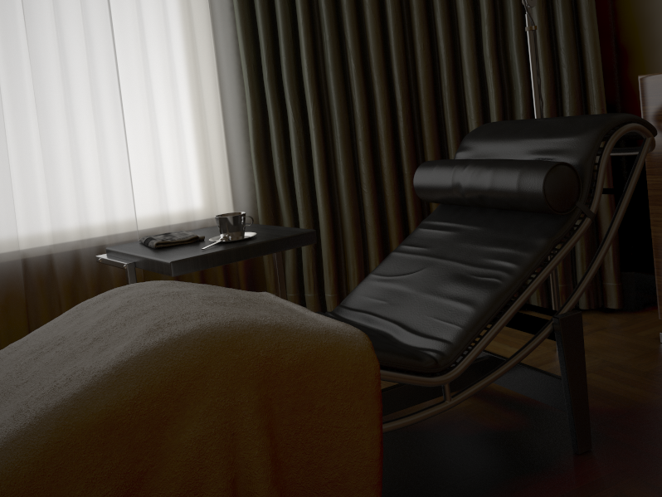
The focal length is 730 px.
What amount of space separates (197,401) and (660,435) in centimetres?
119

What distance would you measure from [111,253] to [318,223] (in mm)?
1038

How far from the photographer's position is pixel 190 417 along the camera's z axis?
52.8 inches

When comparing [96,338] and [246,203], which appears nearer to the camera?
[96,338]

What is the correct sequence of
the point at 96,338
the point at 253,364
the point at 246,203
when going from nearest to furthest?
the point at 253,364, the point at 96,338, the point at 246,203

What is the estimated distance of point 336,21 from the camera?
9.83ft

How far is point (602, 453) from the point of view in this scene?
181 cm

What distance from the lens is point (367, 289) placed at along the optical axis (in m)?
2.10

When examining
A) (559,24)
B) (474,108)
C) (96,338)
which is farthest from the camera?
(474,108)

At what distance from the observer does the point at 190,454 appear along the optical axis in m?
1.34

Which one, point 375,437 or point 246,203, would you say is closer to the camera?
point 375,437

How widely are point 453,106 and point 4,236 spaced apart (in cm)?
185

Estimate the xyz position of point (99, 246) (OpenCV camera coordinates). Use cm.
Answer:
(-96, -1, 308)

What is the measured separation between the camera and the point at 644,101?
2.32 metres

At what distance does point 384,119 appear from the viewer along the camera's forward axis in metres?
3.02

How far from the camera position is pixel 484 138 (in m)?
2.19

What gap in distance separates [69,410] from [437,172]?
123 centimetres

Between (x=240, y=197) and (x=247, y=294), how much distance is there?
1.46m

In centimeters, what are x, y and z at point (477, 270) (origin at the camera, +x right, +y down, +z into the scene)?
(37, 5, 185)

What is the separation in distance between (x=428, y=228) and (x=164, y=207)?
1.38 metres

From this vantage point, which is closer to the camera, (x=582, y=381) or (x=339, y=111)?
(x=582, y=381)

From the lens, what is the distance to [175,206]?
320 centimetres

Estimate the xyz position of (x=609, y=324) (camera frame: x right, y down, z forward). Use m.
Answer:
(1.03, 0.28, 2.74)
